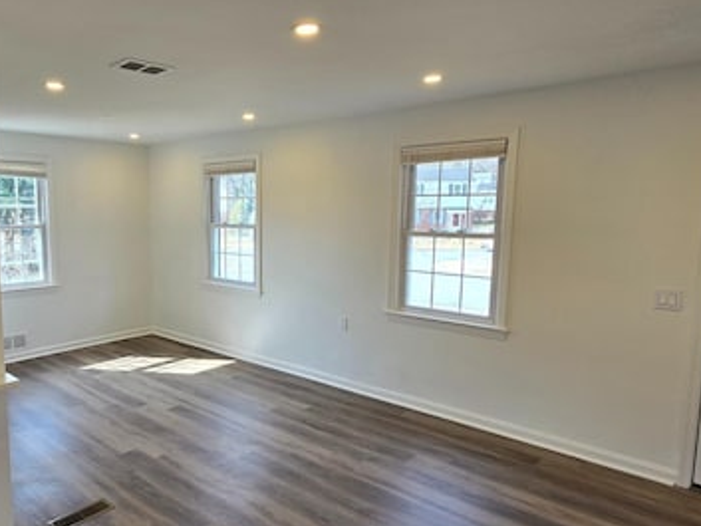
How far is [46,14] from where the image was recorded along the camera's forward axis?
1896 millimetres

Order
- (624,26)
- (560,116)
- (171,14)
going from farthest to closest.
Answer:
(560,116) → (624,26) → (171,14)

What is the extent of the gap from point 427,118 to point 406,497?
8.57ft

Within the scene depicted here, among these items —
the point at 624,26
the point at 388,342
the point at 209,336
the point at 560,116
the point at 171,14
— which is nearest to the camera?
the point at 171,14

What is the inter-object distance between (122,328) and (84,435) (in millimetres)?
2704

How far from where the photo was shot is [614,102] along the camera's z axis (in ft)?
11.4

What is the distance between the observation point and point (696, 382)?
134 inches

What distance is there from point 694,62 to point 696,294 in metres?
1.25

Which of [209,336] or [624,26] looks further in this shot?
[209,336]

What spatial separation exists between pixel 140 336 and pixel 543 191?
15.2 feet

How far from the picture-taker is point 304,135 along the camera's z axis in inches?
187

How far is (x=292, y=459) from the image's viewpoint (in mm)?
3335

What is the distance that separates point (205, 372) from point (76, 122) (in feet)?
8.52

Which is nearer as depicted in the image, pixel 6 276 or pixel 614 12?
pixel 614 12

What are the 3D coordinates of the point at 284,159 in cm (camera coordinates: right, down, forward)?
(-64, -96, 489)

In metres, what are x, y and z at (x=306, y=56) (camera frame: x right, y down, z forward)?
(-0.24, -1.06, 2.71)

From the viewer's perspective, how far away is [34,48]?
2.29m

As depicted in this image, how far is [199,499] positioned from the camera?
278cm

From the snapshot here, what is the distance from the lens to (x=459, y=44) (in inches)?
104

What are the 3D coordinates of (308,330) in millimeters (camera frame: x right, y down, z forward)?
(-424, 633, 4933)

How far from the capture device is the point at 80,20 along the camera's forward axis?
1.99 metres

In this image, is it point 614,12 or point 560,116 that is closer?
point 614,12

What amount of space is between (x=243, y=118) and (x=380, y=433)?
9.04 ft
